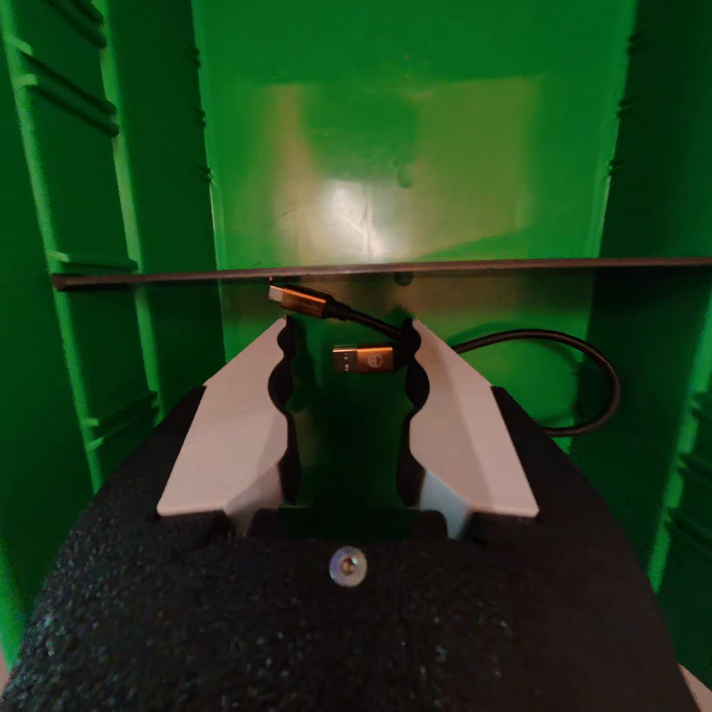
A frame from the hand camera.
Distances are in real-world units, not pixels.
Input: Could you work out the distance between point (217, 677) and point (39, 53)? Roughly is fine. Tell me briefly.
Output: Best guess: 13 cm.
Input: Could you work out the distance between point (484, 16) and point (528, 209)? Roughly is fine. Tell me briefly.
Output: Best guess: 8 cm.
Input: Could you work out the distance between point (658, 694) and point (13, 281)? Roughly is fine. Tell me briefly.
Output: Best guess: 14 cm.
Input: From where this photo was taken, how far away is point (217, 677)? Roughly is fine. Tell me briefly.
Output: Roughly 4 cm.
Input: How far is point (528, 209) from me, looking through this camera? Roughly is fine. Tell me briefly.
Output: 15 cm from the camera.
